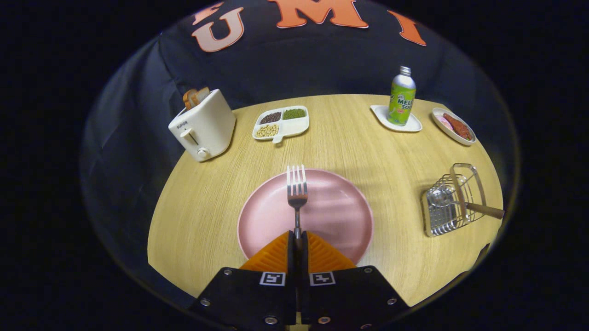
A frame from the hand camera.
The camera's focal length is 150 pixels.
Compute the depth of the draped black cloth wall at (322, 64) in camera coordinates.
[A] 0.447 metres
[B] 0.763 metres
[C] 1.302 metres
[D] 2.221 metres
A
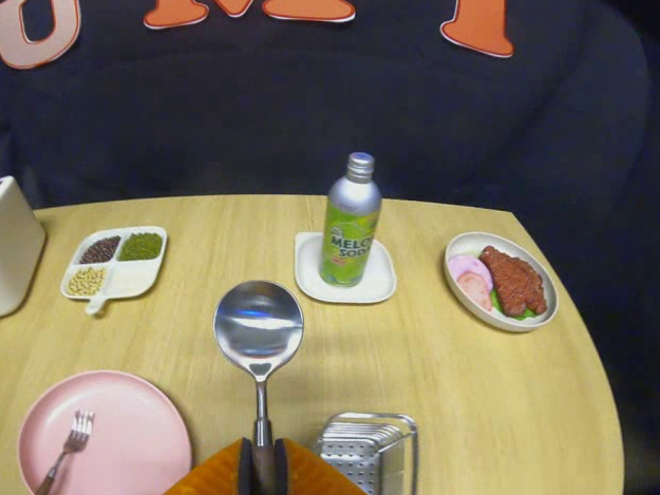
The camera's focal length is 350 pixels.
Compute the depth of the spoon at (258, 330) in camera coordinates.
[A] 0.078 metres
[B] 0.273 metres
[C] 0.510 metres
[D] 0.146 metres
D
